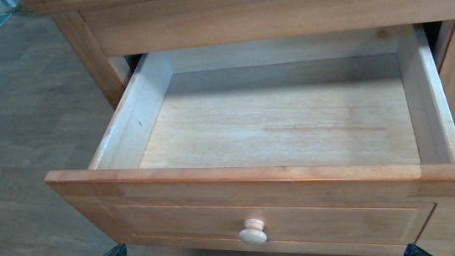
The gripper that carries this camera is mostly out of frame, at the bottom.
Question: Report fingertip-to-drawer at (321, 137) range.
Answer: 32.5 cm

